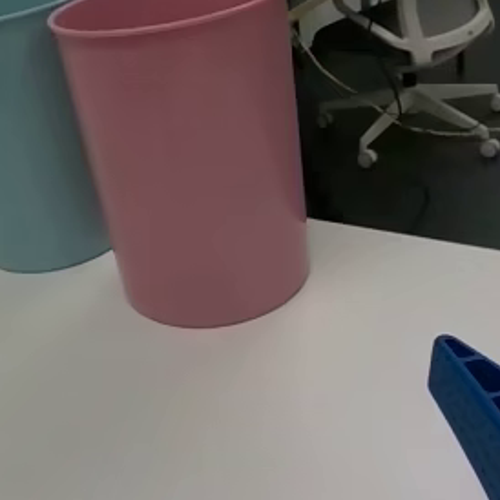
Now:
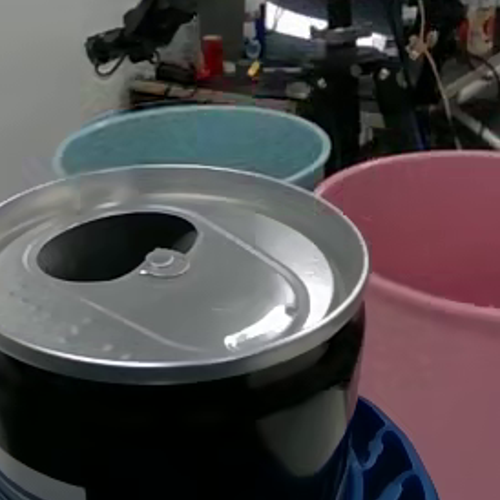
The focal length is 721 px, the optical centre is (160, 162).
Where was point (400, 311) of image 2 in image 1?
[85, 46]
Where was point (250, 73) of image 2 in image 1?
hidden
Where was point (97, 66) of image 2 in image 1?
out of view
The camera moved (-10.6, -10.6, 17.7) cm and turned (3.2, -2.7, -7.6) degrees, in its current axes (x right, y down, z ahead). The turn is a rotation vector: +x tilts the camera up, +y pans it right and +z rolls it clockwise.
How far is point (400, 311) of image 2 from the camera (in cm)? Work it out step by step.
Match in image 1: (85, 46)
Lens distortion: small
Corrected for the turn = (85, 46) rotated by (-3.2, 2.7, 7.6) degrees = (133, 81)
Parallax in x = 133 - 400 = -267 px
Pixels from centre = 133 - 160 = -27 px
Depth = (focal length × move right - pixels from centre × move ahead) / parallax = (721 × (-10.6) - (-27) × 17.7) / (-267) = (-7642.6 - (-477.9)) / (-267) = -7164.7 / (-267) = 26.8 cm
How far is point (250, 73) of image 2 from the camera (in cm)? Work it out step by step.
Match in image 1: hidden, so can't triangulate
Estimated depth ≈ 191.1 cm
